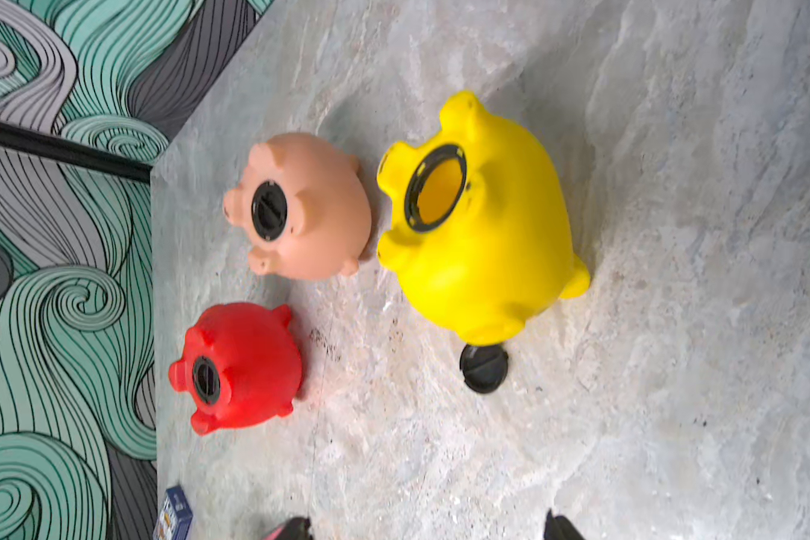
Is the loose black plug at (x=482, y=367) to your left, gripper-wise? no
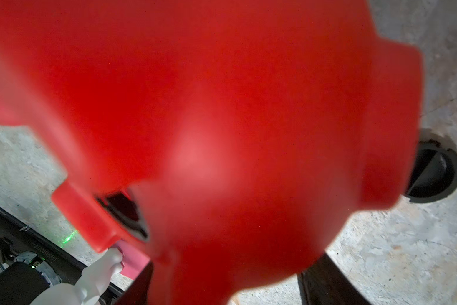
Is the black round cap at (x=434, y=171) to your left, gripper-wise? no
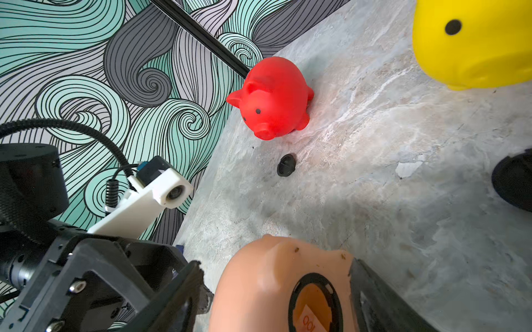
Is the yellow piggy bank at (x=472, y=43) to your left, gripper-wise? no
